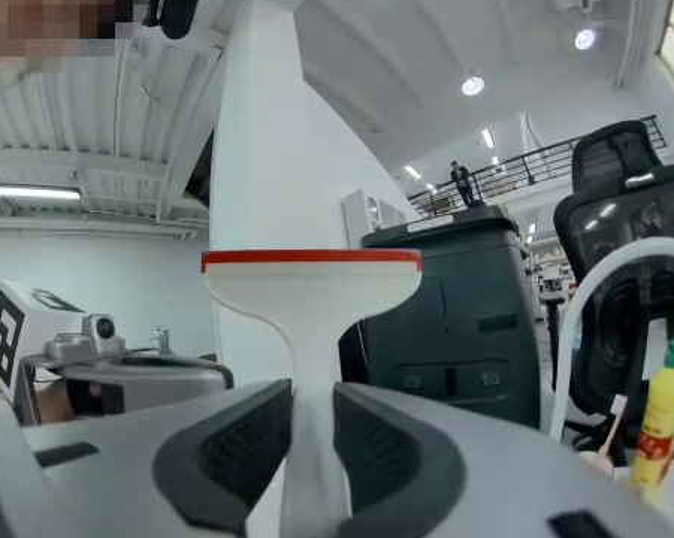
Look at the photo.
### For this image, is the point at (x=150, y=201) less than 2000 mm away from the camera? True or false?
false

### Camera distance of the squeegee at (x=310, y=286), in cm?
10.9 cm

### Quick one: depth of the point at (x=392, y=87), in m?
3.852 m

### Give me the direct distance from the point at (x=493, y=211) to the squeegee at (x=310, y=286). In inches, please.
25.1 in

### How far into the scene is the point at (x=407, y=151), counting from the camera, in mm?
5224 mm

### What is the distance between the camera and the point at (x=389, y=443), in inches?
2.6 in

